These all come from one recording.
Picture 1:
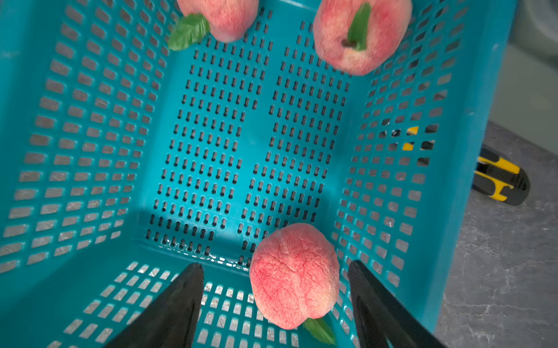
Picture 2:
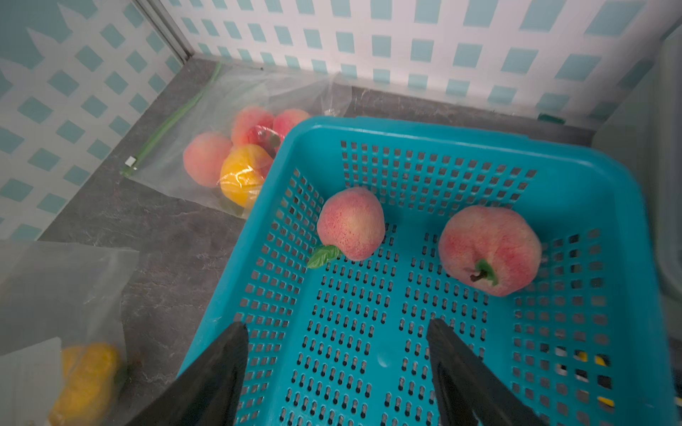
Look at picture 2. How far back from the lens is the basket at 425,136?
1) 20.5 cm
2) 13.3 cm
1)
